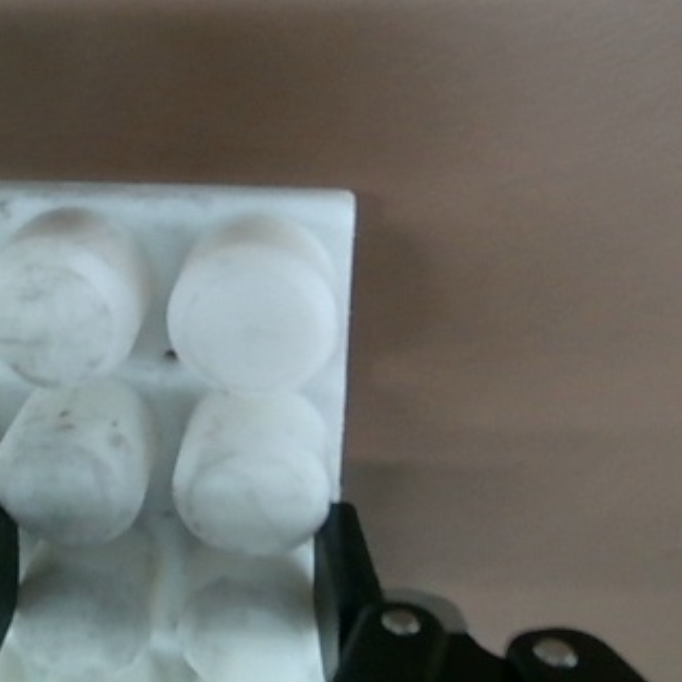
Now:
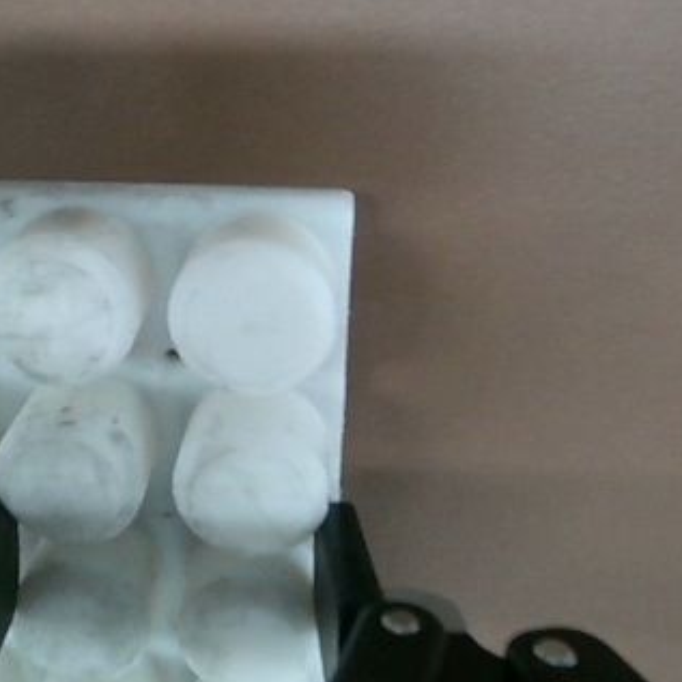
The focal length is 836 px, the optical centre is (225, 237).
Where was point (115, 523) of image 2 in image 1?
moved
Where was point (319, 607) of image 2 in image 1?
on the gripper
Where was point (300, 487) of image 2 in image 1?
moved
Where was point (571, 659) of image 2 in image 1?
on the gripper
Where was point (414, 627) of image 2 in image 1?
on the gripper
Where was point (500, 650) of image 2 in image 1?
on the gripper
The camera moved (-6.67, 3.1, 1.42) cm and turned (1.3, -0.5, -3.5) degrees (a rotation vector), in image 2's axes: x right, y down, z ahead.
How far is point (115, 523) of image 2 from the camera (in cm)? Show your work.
Same point in image 1: it moved, so can't triangulate
Estimated depth ≈ 13.1 cm
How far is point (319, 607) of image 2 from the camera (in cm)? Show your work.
Same point in image 1: it moves with the camera, so can't triangulate
Estimated depth ≈ 14.2 cm
